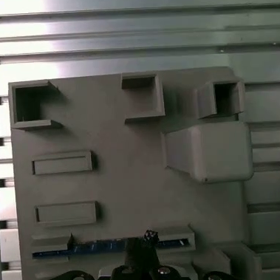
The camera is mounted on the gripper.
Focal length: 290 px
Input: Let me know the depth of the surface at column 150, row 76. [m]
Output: 0.24
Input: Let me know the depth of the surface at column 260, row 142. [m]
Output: 0.29
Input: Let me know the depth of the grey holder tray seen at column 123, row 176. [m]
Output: 0.27
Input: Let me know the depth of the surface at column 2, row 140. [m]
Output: 0.27
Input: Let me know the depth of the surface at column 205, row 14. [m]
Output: 0.29
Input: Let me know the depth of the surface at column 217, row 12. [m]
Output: 0.29
